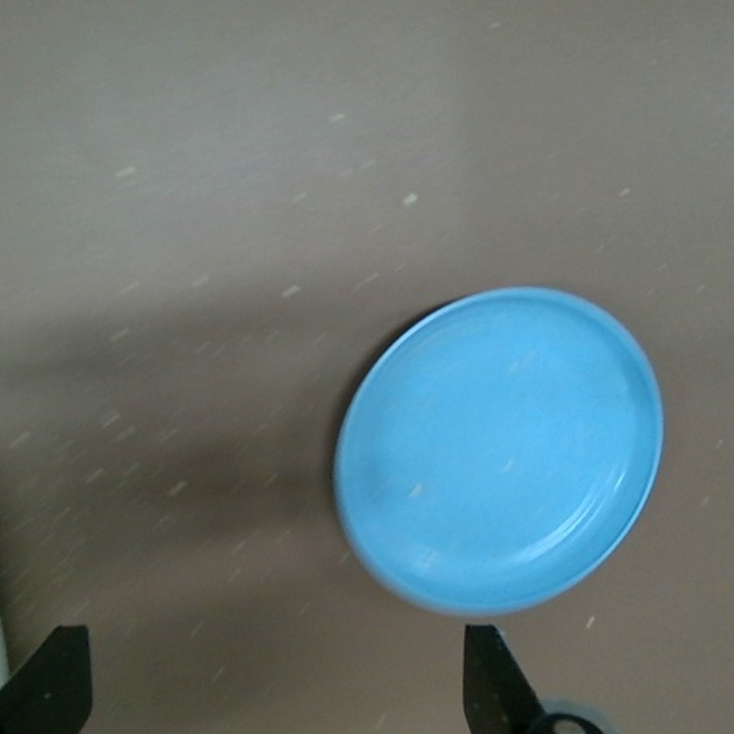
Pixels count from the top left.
What's the lateral misalignment of the blue plate at pixel (501, 448) relative to the jaws?
[A] right by 121 mm
[B] left by 121 mm
=> A
Would the gripper still be short of the blue plate at pixel (501, 448) after advancing 300 mm in the direction it points?
[A] No
[B] Yes
=> A
